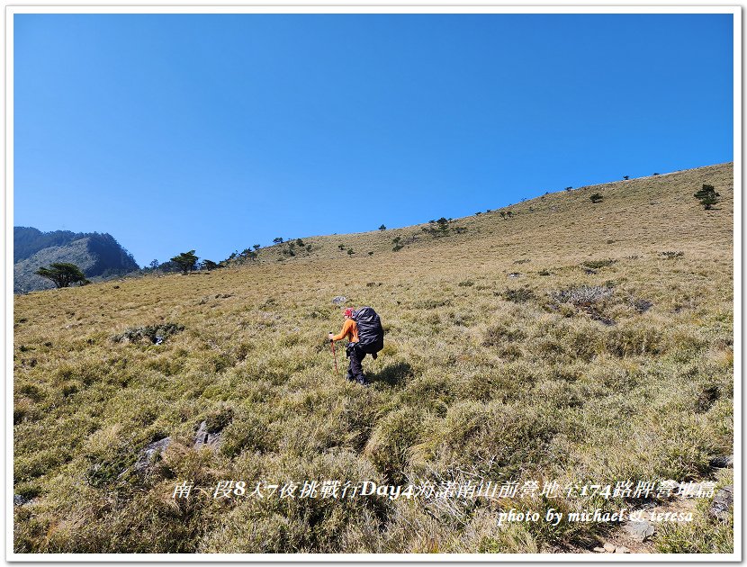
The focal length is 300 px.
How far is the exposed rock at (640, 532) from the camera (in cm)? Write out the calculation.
Endpoints: (624, 530), (654, 530)
Real span ≈ 34.3 cm
Apparent span = 654 - 624 = 30 px
Distance = focal length * real span / apparent span = 300 * 34.3 / 30 = 343.0 cm
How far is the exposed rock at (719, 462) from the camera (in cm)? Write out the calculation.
Endpoints: (709, 463), (733, 461)
Real span ≈ 32.0 cm
Apparent span = sqrt((733 - 709)^2 + (463 - 461)^2) = 24 px
Distance = focal length * real span / apparent span = 300 * 32.0 / 24 = 400.0 cm
